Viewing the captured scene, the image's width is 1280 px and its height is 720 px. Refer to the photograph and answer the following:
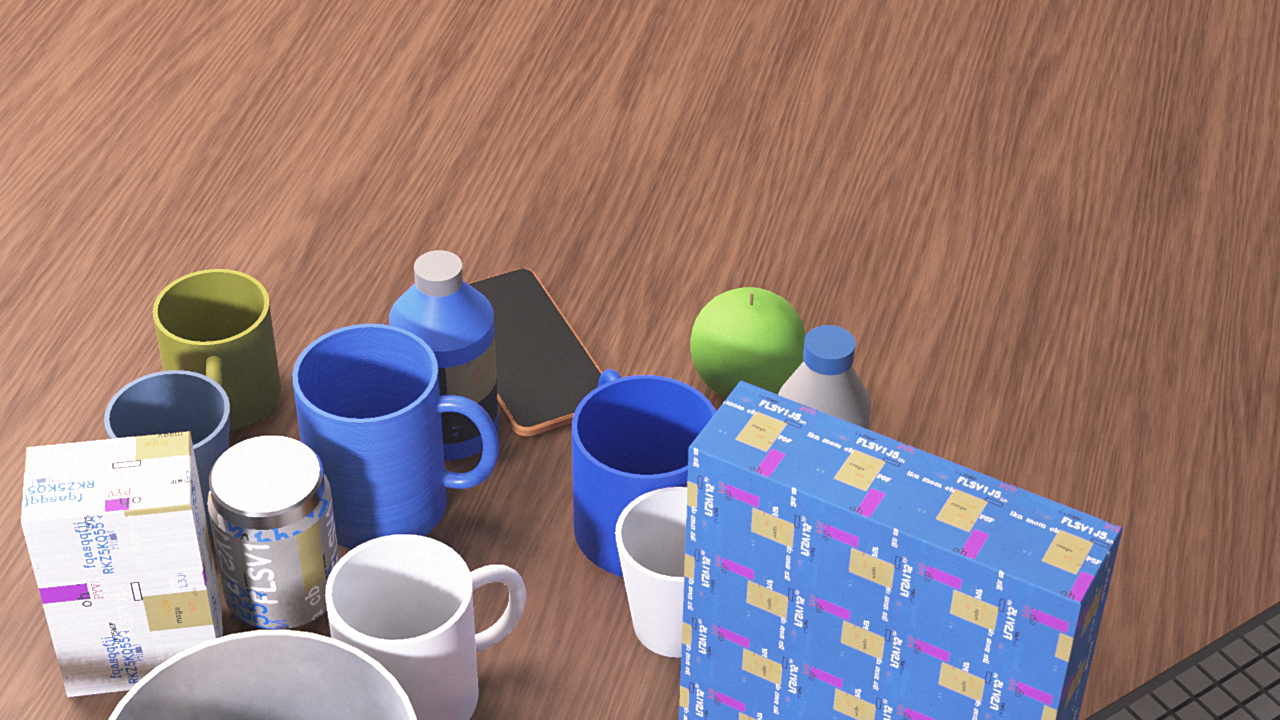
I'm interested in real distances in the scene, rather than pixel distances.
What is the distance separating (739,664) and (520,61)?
761 mm

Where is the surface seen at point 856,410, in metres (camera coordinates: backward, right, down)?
(-1.303, 0.129, 0.030)

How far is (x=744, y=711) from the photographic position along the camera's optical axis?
1170mm

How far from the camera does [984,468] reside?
4.723 ft

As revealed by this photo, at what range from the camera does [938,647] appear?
1058mm

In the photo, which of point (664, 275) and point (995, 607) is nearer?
point (995, 607)

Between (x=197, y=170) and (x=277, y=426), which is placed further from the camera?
(x=197, y=170)

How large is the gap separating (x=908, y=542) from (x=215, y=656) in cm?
41.2

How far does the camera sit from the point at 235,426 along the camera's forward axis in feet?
4.781

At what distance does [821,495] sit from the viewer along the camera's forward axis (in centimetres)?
103.8

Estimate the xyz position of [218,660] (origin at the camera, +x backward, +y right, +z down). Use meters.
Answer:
(-1.210, -0.234, 0.167)

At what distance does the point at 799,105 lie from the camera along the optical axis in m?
1.735

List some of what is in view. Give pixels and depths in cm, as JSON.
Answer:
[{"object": "box", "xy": [120, 556], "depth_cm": 121.8}, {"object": "mug", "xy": [388, 451], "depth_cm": 132.3}]

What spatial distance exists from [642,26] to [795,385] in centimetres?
59.4

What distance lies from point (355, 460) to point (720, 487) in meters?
0.333

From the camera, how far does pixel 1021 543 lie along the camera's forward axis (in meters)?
1.016

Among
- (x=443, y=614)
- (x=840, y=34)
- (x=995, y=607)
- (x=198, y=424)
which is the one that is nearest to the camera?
(x=995, y=607)

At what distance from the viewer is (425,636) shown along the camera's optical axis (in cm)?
120.6
